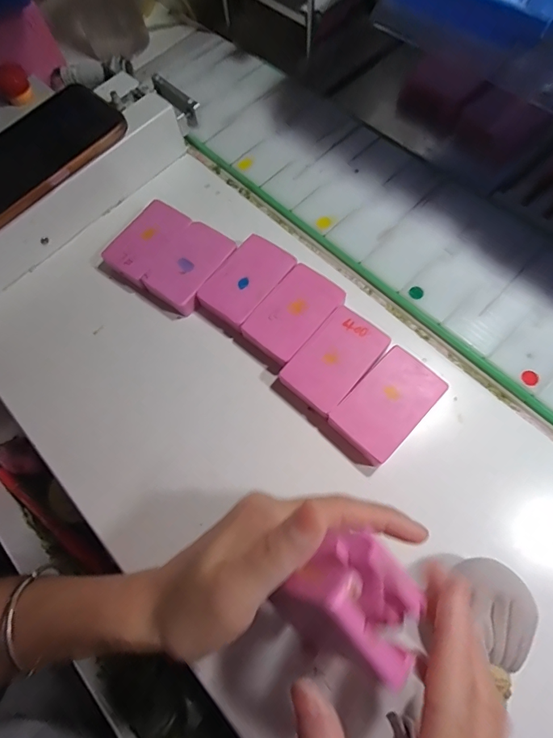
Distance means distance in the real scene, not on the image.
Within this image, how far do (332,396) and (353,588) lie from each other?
13.3cm

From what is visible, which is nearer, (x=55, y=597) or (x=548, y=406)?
(x=55, y=597)

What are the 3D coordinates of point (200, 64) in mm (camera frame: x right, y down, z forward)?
(-78, -312, 404)

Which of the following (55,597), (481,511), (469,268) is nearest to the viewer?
(55,597)

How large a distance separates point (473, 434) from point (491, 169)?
1.637 ft

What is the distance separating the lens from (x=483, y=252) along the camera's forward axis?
0.981 ft

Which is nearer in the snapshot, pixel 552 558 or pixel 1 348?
pixel 1 348

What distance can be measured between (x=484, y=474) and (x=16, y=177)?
0.788 m

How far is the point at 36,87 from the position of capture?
13.65 inches

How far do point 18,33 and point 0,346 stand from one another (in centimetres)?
28.4

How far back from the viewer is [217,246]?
30.6cm

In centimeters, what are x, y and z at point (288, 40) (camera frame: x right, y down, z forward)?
(1.3, -36.6, 43.9)

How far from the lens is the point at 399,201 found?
12.63 inches

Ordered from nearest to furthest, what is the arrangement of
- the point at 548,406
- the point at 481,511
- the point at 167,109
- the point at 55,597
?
the point at 55,597 < the point at 548,406 < the point at 167,109 < the point at 481,511

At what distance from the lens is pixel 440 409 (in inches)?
28.50

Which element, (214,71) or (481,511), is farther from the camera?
(481,511)

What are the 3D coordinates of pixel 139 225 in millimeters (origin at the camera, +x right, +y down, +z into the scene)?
(-111, -116, 319)

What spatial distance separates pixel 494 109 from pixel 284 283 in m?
0.234

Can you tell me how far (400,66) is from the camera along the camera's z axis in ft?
1.251

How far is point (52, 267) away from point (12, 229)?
4.4 centimetres

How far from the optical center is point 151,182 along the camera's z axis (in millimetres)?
359

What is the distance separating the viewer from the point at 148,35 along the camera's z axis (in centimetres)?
43.8

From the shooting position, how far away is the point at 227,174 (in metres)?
0.354
